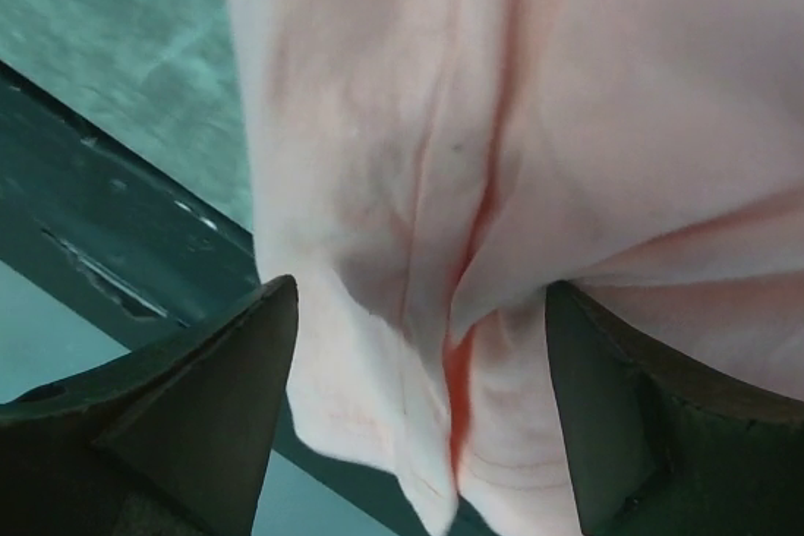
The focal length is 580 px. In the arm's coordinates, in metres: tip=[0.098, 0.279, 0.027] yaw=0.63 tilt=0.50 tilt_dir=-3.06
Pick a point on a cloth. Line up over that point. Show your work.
Cloth: pixel (611, 81)
Going straight down, the gripper lands at: (423, 282)
Offset right in the image ≈ 0.037 m
Offset up in the image ≈ 0.057 m
Image right, in the arm's axes = (cos(yaw), sin(yaw)) = (cos(0.63), sin(0.63)) = (0.808, 0.589)
Image up, in the arm's axes = (-sin(yaw), cos(yaw)) = (-0.589, 0.808)
Move = offset right × image right + offset up × image up = 0.037 × (0.808, 0.589) + 0.057 × (-0.589, 0.808) = (-0.004, 0.068) m
Target = tip + move = (0.098, 0.279) + (-0.004, 0.068) = (0.094, 0.347) m
Distance to move = √((-0.004)² + 0.068²) = 0.068 m
Lined up to begin with (within 0.02 m)? 0.068 ≥ 0.02, so no
